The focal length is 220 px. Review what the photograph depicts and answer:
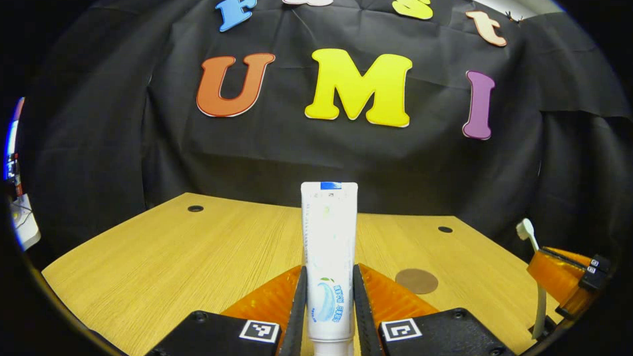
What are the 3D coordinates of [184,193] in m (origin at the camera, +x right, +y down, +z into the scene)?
(-0.489, 0.063, 0.672)

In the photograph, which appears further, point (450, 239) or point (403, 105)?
point (403, 105)

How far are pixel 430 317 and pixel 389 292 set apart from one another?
40 mm

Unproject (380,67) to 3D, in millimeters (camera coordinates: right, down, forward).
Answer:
(200, -409, 581)

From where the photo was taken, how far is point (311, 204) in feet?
0.416

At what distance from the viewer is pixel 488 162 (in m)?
0.578

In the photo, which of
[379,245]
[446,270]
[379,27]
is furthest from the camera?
[379,27]

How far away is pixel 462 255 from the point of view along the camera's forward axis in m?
0.392

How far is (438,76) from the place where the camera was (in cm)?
56.3

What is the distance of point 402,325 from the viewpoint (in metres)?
0.062

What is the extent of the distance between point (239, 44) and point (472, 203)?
1093 millimetres

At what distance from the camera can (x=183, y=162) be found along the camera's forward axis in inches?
26.37

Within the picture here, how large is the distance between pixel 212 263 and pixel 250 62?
70.0 centimetres

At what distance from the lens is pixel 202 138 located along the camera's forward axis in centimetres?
65.4

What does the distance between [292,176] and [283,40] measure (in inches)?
21.91

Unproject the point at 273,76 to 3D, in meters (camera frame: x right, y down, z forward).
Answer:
(-0.146, -0.381, 0.625)

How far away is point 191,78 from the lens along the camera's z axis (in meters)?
0.616

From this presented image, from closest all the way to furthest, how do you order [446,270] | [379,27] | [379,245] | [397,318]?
[397,318] → [446,270] → [379,245] → [379,27]

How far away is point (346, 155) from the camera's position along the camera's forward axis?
64.0 cm

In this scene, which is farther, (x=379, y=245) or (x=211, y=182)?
(x=211, y=182)

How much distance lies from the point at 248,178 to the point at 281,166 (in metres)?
0.121

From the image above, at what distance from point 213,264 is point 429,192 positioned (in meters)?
0.666

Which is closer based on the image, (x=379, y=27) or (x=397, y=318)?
(x=397, y=318)
